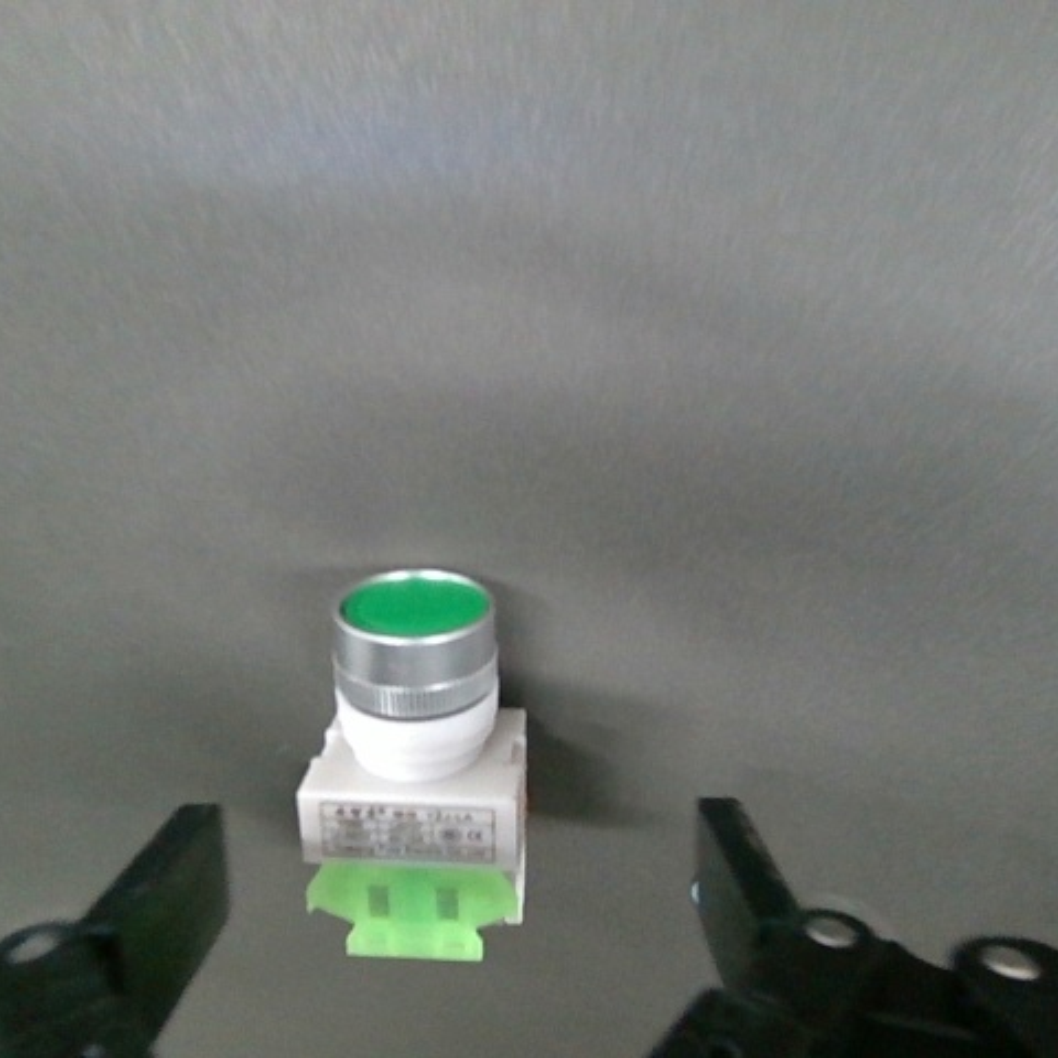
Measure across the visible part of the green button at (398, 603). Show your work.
Actual size: about 2.5 cm
Edge pixels: (342, 603), (490, 603)
Size in pixels = 490 - 342 = 148 px
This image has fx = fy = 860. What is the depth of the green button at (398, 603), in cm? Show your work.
Depth = focal length * actual size / size in pixels = 860 * 2.5 / 148 = 14.5 cm
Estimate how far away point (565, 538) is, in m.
0.152
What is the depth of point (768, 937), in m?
0.112
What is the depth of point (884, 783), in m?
0.164
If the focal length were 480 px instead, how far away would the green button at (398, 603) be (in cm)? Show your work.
Depth = focal length * actual size / size in pixels = 480 * 2.5 / 148 = 8.1 cm
